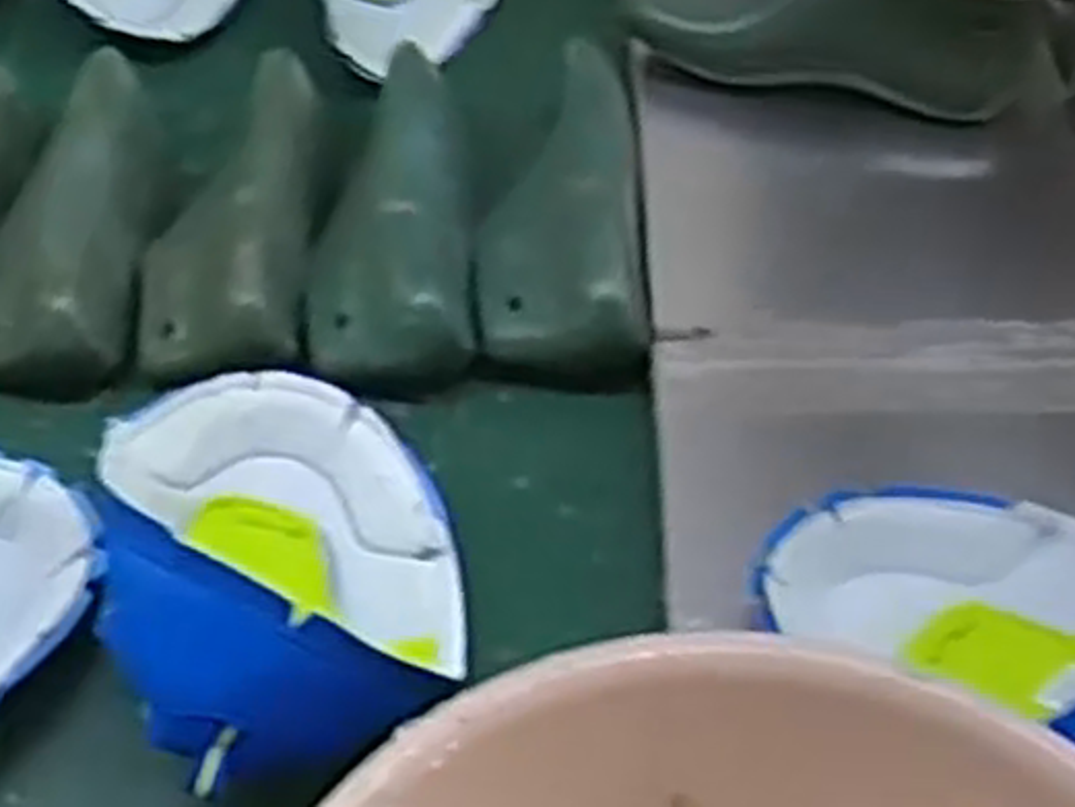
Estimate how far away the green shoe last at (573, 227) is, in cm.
80.8
